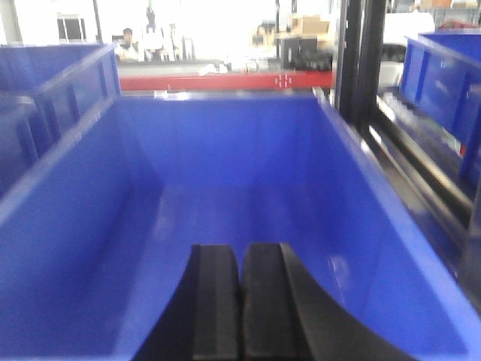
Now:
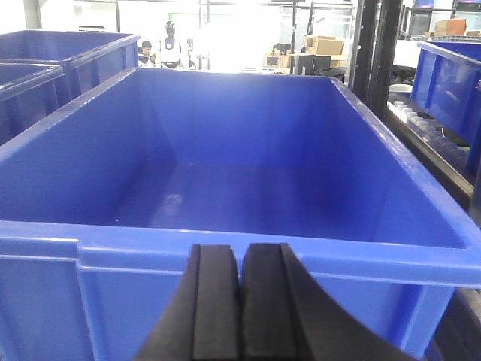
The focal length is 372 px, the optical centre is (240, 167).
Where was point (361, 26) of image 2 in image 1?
[346, 24]
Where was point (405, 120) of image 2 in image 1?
[394, 119]
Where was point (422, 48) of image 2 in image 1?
[409, 42]
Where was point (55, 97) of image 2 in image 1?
[31, 136]
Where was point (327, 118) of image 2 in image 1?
[315, 137]
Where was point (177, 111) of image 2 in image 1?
[160, 138]
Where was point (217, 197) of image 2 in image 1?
[207, 229]
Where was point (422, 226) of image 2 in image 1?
[418, 303]
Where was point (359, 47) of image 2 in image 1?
[345, 44]
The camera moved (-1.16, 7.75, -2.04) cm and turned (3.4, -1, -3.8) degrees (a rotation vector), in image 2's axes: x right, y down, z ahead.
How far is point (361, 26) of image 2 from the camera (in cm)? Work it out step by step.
Match in image 1: (346, 24)
Lens distortion: small
Corrected for the turn = (346, 24) rotated by (-3.4, 1, 3.8) degrees = (359, 55)
Parallax in y = 55 - 26 = 29 px
Pixels from centre = 55 - 167 = -112 px
Depth = (focal length * move down - pixels from centre * move ahead) / parallax = (372 * 7.75 - (-112) * (-2.04)) / 29 = (2883 - 228.48) / 29 = 2654.52 / 29 = 91.5 cm
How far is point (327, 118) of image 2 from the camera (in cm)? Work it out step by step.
Match in image 1: (315, 137)
Lens distortion: small
Corrected for the turn = (315, 137) rotated by (-3.4, 1, 3.8) degrees = (323, 164)
Parallax in y = 164 - 118 = 46 px
Pixels from centre = 164 - 167 = -3 px
Depth = (focal length * move down - pixels from centre * move ahead) / parallax = (372 * 7.75 - (-3) * (-2.04)) / 46 = (2883 - 6.12) / 46 = 2876.88 / 46 = 62.5 cm
